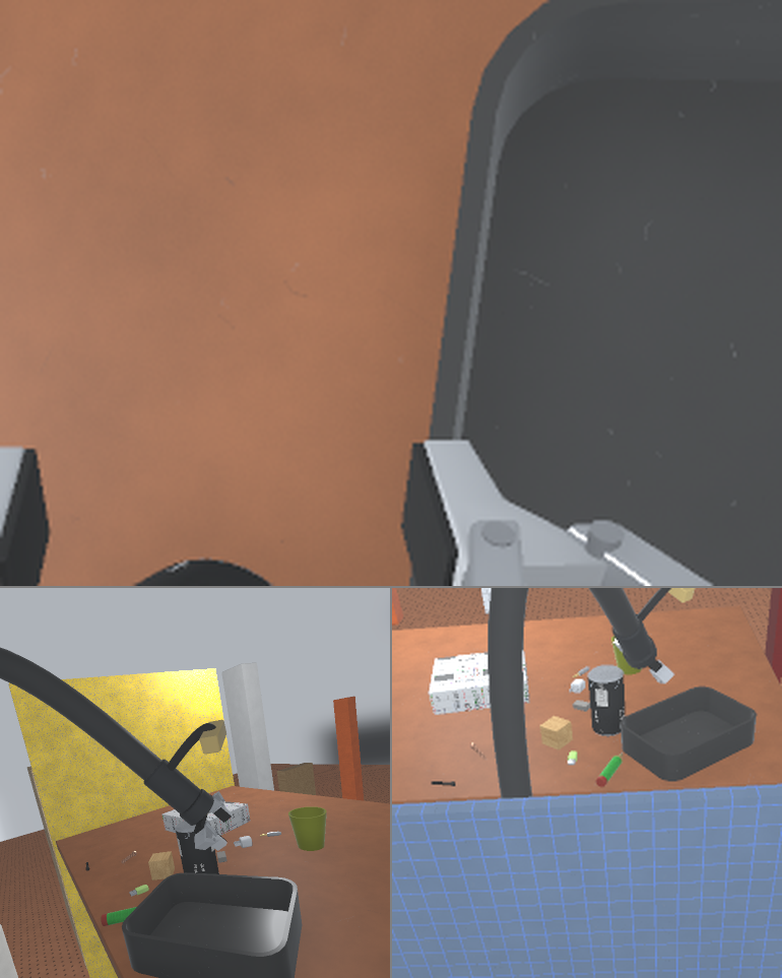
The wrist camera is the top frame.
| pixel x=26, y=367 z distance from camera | 0.276 m. |
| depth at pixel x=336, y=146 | 0.271 m. |
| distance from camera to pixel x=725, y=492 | 0.248 m. |
